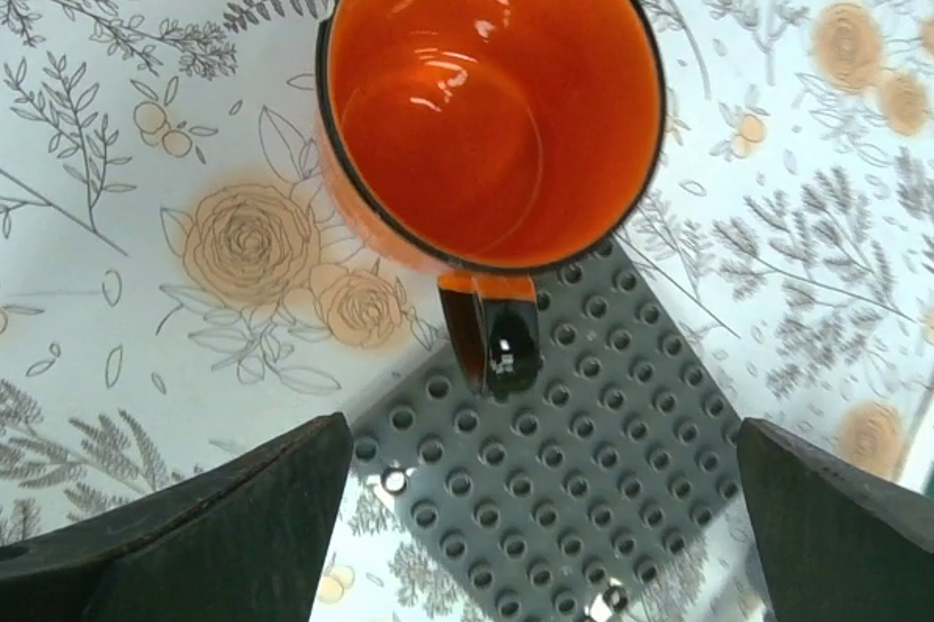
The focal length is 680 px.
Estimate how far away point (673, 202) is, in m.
0.27
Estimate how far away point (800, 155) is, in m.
0.29
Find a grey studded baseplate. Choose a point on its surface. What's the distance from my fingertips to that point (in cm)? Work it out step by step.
Where the fingertips would meet: at (537, 432), depth ≈ 14.9 cm
Grey studded baseplate: at (556, 485), depth ≈ 25.2 cm
Ahead = object depth − fingertip depth = 25.2 − 14.9 = 10.3 cm
Right of the fingertips ≈ 0.5 cm
Down from the fingertips ≈ 3.3 cm
Straight-line distance = √(ahead² + right² + down²) = √(10.3² + 0.5² + 3.3²) = 10.8 cm
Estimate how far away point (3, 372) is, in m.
0.20
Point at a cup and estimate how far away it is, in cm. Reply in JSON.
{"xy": [492, 74], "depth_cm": 22.9}
